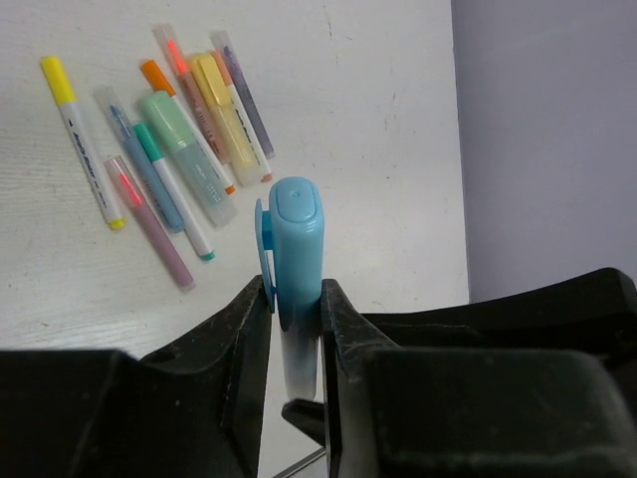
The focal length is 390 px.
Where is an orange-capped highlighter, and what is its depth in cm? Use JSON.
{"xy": [151, 70], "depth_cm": 30.4}
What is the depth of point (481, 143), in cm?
65.9
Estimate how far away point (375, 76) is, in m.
0.491
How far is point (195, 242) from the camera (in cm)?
33.1
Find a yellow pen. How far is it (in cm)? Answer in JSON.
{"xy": [206, 74], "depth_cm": 32.4}
